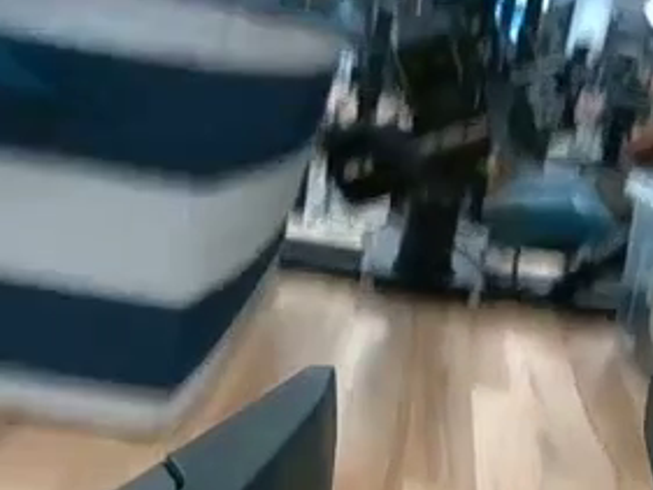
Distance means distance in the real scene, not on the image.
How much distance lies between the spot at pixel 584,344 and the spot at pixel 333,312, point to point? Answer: approximately 246mm
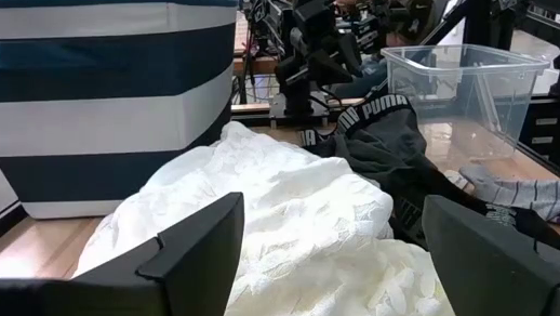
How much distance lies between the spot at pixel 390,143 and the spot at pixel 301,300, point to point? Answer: approximately 324mm
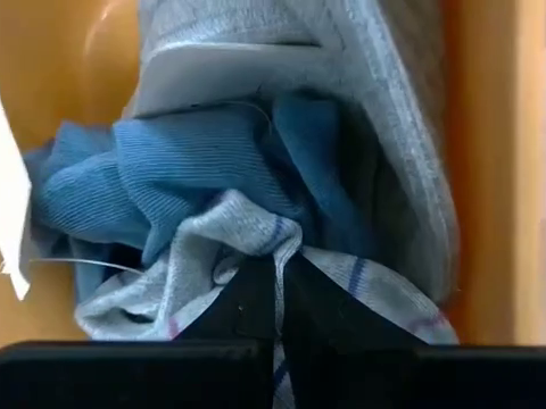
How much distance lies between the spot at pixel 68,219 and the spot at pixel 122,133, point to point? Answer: approximately 32mm
